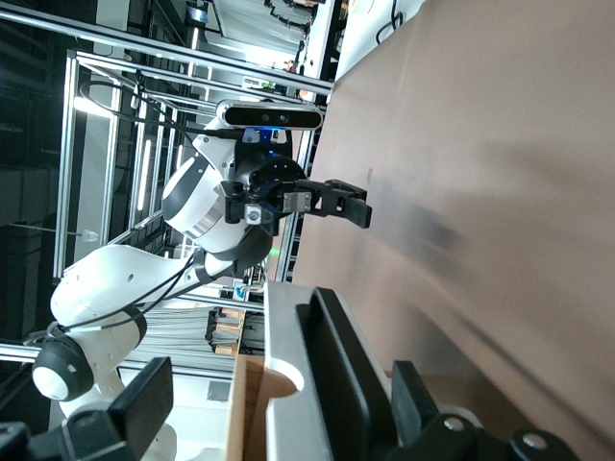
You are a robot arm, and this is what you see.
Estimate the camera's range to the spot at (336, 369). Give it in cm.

Around 19.6 cm

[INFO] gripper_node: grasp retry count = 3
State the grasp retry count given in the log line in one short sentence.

The grasp retry count is 3.

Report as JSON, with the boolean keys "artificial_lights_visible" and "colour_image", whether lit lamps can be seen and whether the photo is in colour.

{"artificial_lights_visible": true, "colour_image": true}

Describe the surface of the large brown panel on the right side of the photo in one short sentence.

It is mostly plain and smooth, with soft, blurry shadows across it.

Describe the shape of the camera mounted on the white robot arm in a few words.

A wide bar with rounded ends

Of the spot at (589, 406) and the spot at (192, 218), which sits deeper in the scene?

The spot at (192, 218)

